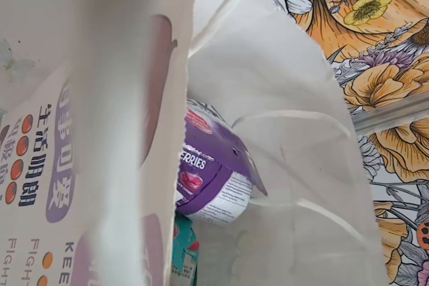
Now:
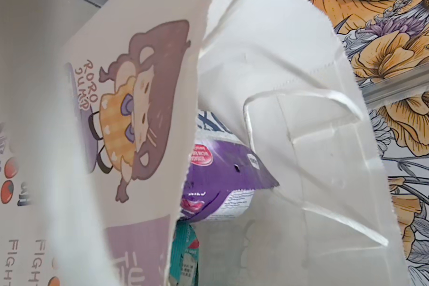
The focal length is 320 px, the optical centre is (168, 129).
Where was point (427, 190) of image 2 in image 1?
[414, 215]
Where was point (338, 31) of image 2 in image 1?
[333, 59]
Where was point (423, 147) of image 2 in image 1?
[410, 174]
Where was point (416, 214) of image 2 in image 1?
[403, 238]
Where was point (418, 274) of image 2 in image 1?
out of view
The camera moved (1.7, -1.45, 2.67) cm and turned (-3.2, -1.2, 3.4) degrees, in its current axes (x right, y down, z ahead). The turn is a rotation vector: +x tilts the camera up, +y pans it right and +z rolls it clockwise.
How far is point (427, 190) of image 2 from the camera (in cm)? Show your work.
Same point in image 1: (414, 215)
Lens distortion: small, but non-square pixels can throw off triangulation
Estimated depth ~ 64.9 cm
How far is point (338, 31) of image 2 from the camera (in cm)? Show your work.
Same point in image 1: (333, 59)
Lens distortion: small, but non-square pixels can throw off triangulation
Estimated depth ~ 56.2 cm
